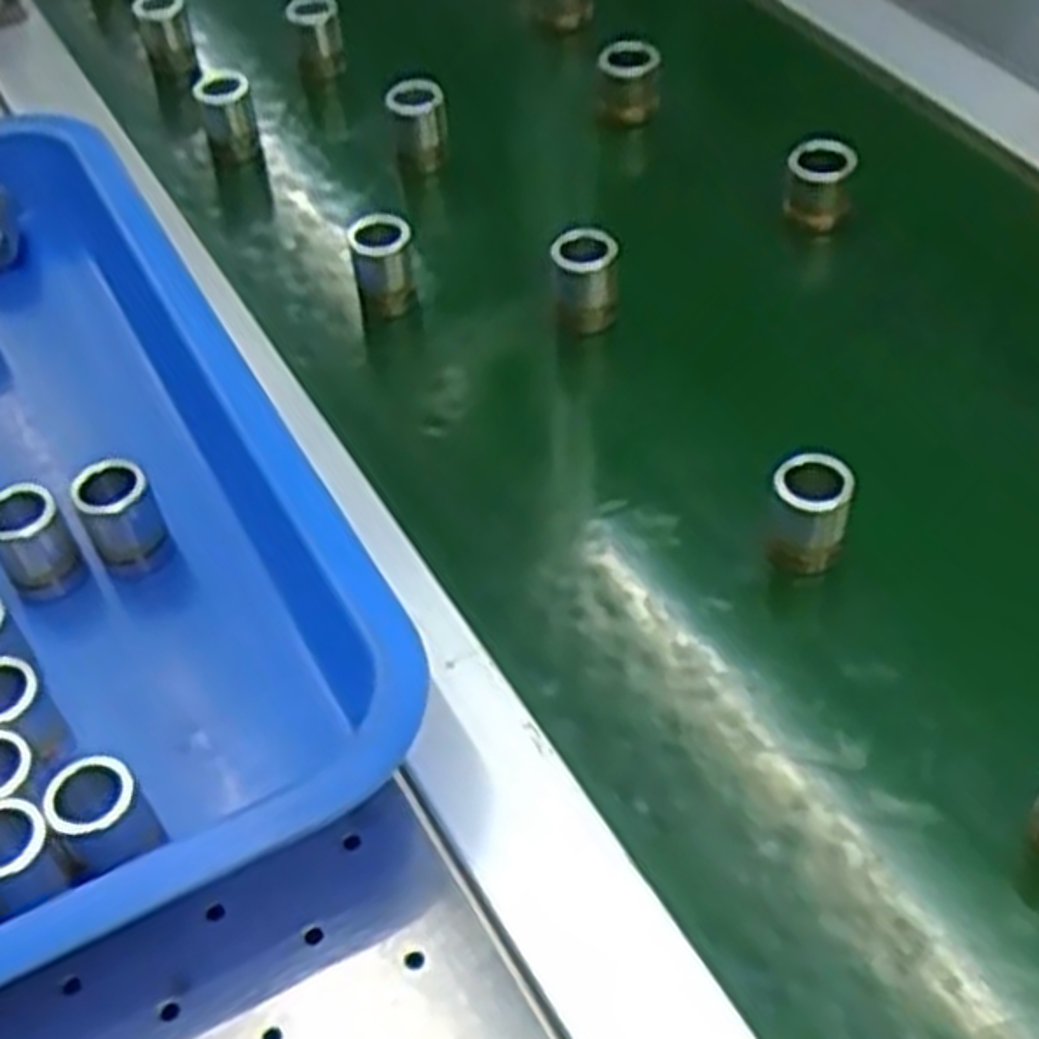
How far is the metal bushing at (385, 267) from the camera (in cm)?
48.8
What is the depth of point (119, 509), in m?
0.404
